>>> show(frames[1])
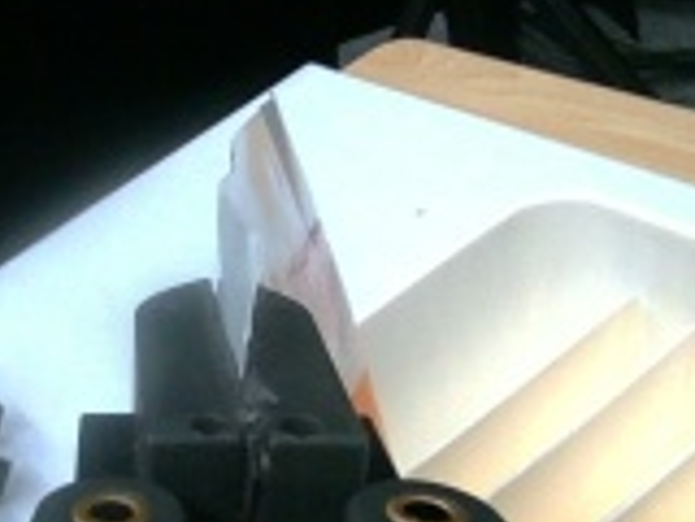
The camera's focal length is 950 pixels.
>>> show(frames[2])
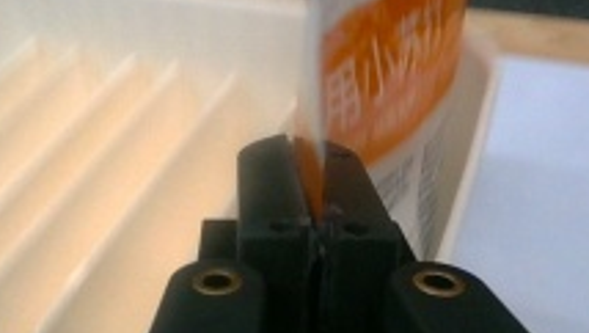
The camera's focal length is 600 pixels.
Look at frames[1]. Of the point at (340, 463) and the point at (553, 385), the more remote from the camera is the point at (553, 385).
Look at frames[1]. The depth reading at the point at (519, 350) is 38 cm.
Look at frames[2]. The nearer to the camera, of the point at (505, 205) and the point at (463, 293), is the point at (463, 293).
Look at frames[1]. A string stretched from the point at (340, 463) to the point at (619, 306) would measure 29 cm.
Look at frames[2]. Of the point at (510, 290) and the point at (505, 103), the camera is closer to the point at (510, 290).
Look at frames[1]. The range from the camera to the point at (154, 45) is 129 cm.
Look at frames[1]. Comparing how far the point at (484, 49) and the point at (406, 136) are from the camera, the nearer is the point at (406, 136).
